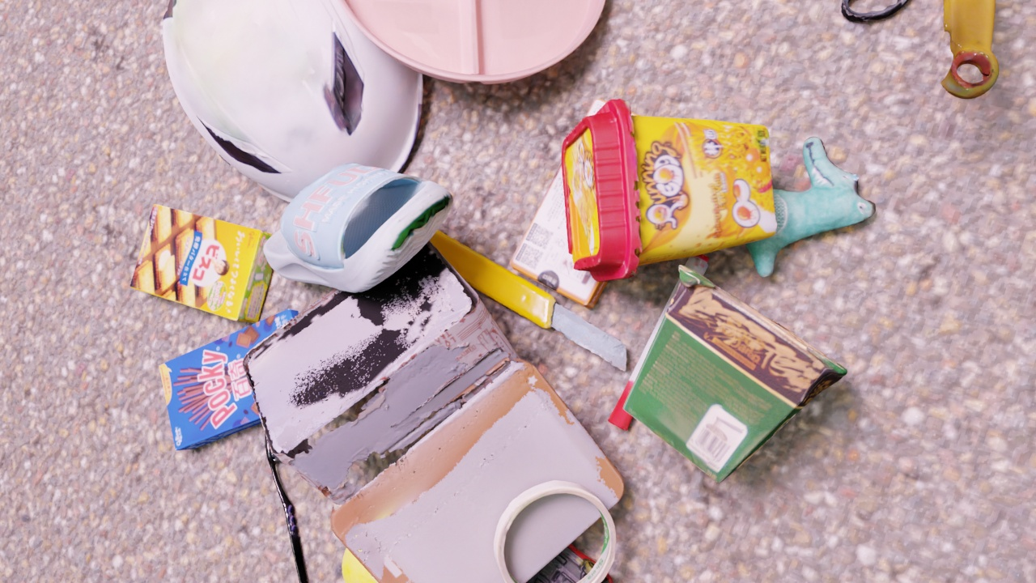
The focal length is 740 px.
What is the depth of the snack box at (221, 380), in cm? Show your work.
Edges: (159, 372), (297, 313)
Physical size across the view ≈ 13.8 cm
Size in pixels = sqrt((297 - 159)^2 + (372 - 313)^2) = 150 px
Depth = focal length * physical size / size in pixels = 740 * 13.8 / 150 = 68.1 cm
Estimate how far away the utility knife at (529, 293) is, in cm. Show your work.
Edges: (431, 242), (627, 354)
Physical size across the view ≈ 18.5 cm
Size in pixels = sqrt((627 - 431)^2 + (354 - 242)^2) = 226 px
Depth = focal length * physical size / size in pixels = 740 * 18.5 / 226 = 60.6 cm
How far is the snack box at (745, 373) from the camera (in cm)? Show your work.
Edges: (678, 268), (839, 379)
Physical size across the view ≈ 13.1 cm
Size in pixels = sqrt((839 - 678)^2 + (379 - 268)^2) = 196 px
Depth = focal length * physical size / size in pixels = 740 * 13.1 / 196 = 49.5 cm
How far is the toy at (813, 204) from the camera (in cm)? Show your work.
Edges: (747, 244), (857, 180)
Physical size across the view ≈ 9.3 cm
Size in pixels = sqrt((857 - 747)^2 + (244 - 180)^2) = 127 px
Depth = focal length * physical size / size in pixels = 740 * 9.3 / 127 = 54.2 cm
